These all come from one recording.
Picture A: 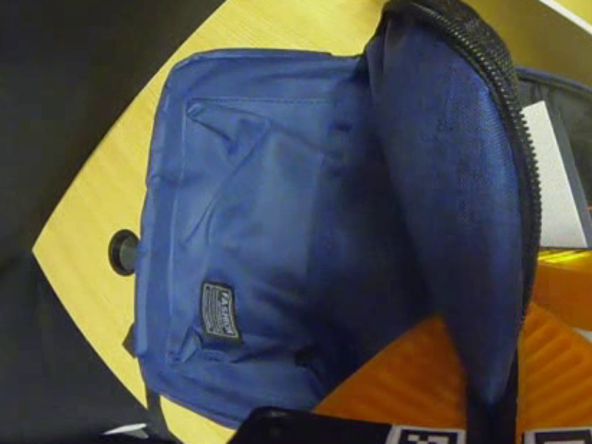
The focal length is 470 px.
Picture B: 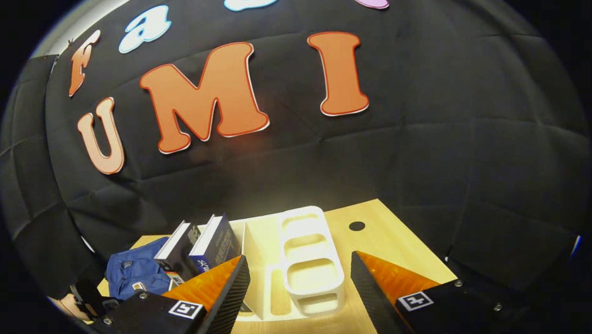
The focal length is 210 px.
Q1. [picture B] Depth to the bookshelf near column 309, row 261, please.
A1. The depth of the bookshelf near column 309, row 261 is 33.1 centimeters.

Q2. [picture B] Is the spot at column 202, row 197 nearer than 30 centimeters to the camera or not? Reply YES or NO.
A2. NO

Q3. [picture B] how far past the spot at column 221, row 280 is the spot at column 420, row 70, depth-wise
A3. Measured from the camera, the spot at column 420, row 70 sits behind the spot at column 221, row 280 by 51.8 centimeters.

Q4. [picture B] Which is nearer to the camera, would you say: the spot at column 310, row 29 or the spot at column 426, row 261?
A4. Of the two, the spot at column 310, row 29 and the spot at column 426, row 261, the one nearest the camera is the spot at column 426, row 261.

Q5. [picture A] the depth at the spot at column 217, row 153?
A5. From where the picture was taken, the spot at column 217, row 153 is about 37.6 centimeters away.

